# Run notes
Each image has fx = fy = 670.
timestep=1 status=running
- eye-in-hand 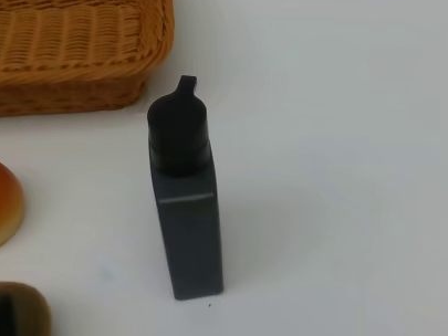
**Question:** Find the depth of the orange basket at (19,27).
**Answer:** 63.6 cm

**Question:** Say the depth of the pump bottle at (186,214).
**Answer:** 36.5 cm

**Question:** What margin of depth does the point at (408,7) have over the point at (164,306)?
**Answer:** 21.3 cm

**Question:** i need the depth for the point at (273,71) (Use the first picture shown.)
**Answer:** 58.8 cm

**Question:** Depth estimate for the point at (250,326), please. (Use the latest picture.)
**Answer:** 42.0 cm

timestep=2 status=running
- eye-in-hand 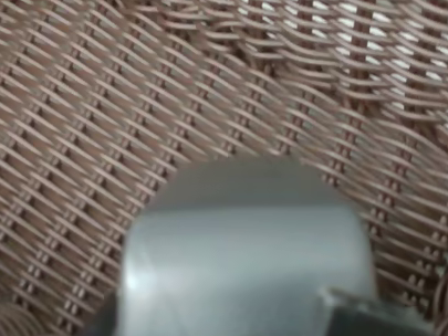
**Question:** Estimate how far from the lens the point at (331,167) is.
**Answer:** 23.9 cm

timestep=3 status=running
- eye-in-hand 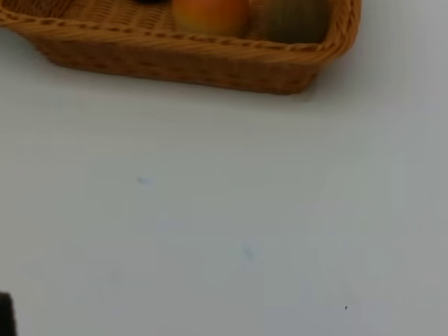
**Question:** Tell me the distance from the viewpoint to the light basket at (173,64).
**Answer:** 53.4 cm

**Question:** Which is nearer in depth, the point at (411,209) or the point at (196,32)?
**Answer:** the point at (411,209)

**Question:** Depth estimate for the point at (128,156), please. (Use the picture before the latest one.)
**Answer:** 25.4 cm

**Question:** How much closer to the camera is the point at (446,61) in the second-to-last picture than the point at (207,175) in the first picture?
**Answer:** 15.4 cm

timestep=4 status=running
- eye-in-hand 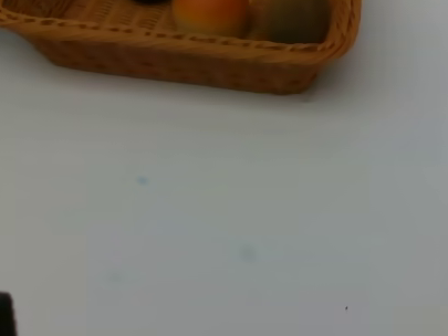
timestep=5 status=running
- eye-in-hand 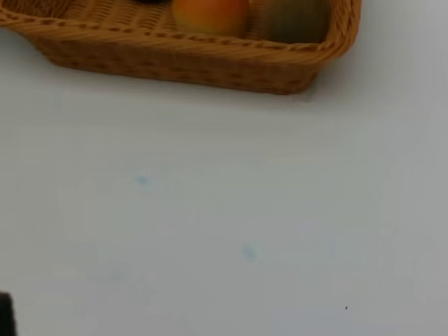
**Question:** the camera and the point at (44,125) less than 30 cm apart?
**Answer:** no

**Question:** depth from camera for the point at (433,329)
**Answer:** 40.9 cm

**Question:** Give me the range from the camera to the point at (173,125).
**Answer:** 53.0 cm

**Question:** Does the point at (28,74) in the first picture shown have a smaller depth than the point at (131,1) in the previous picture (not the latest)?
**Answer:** yes

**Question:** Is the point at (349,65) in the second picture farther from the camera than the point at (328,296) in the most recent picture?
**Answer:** no

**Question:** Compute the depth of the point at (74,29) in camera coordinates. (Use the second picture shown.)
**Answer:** 28.1 cm

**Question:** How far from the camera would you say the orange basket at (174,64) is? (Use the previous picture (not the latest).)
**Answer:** 53.3 cm

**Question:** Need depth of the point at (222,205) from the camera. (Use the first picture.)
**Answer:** 48.7 cm

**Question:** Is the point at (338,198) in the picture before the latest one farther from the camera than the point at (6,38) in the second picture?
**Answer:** yes

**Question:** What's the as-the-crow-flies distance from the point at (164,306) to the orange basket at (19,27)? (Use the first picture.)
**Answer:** 33.8 cm

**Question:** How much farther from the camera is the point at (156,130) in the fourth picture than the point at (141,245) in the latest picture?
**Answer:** 7.3 cm

